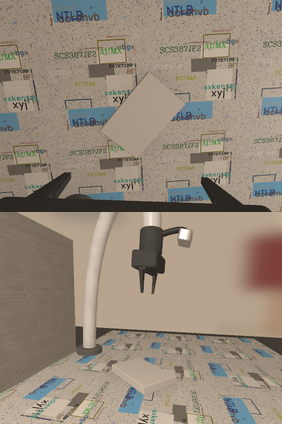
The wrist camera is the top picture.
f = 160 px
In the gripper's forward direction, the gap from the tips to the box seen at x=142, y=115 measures eight inches.
